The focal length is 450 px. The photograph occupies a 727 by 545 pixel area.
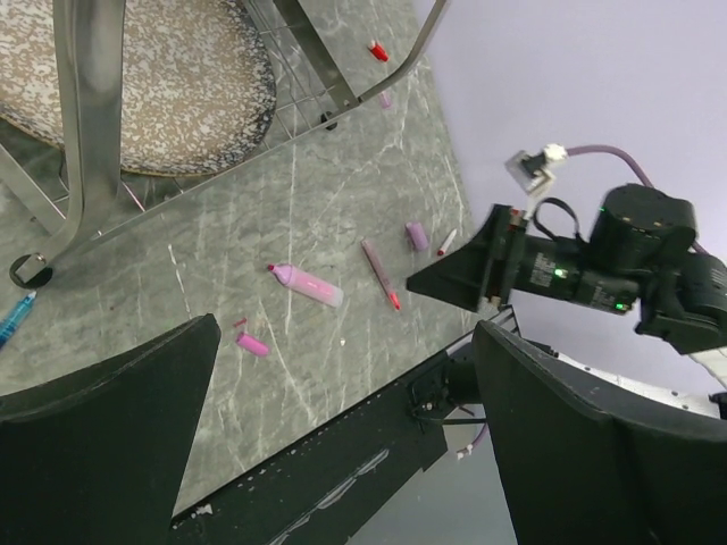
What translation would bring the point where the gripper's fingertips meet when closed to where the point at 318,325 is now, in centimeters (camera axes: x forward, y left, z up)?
(34.8, 4.2, -3.8)

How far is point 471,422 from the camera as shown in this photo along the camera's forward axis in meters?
0.672

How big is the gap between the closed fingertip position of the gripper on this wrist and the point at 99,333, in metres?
0.265

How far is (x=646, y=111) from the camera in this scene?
68.3cm

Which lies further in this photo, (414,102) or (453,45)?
(453,45)

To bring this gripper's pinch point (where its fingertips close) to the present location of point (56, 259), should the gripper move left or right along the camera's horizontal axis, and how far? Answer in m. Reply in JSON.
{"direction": "left", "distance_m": 0.171}

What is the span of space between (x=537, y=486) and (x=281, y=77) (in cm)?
53.5

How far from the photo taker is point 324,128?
57.2cm

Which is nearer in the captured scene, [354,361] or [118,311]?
[118,311]

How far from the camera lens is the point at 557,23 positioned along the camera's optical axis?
2.415 ft

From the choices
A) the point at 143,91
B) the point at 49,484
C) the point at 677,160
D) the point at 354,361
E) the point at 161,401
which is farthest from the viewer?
the point at 677,160

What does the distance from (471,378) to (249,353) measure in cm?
32.4

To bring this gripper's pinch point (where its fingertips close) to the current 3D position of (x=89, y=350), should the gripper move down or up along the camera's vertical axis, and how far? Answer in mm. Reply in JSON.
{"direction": "down", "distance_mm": 37}

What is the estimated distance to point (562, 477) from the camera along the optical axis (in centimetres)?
8.3

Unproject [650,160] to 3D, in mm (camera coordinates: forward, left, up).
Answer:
(692, -454, 181)

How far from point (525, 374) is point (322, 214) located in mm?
453

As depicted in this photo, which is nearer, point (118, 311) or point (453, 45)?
point (118, 311)

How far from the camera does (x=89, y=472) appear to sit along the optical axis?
8.1 cm

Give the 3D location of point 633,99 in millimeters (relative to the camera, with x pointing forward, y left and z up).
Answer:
(691, -426, 277)

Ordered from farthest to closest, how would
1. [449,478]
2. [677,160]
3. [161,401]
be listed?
[677,160] > [449,478] > [161,401]

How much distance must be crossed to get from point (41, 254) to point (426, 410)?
0.477 m

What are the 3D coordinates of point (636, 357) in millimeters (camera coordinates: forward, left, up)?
(763, -476, -142)

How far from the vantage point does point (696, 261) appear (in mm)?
387

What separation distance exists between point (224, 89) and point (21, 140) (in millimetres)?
164

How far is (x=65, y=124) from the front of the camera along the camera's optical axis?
168mm

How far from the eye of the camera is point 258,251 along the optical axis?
45.5cm

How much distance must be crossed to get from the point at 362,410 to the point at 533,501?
0.436 meters
